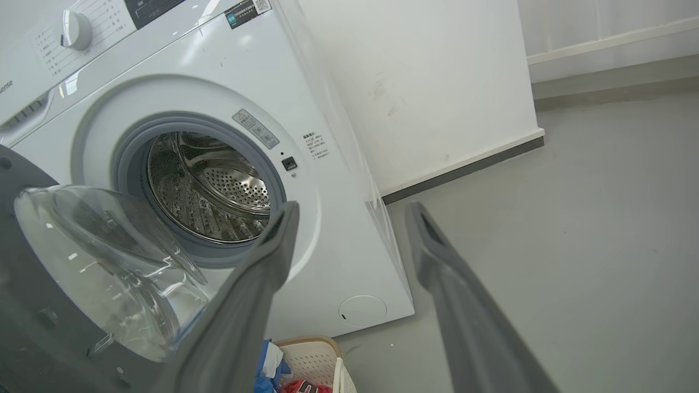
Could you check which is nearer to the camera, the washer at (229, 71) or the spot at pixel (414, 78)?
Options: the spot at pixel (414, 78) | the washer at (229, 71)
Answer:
the washer at (229, 71)
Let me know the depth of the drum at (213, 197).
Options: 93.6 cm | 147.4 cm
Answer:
93.6 cm
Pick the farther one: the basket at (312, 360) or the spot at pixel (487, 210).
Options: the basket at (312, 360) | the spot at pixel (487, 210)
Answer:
the spot at pixel (487, 210)
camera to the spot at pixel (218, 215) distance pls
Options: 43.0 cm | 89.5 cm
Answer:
89.5 cm
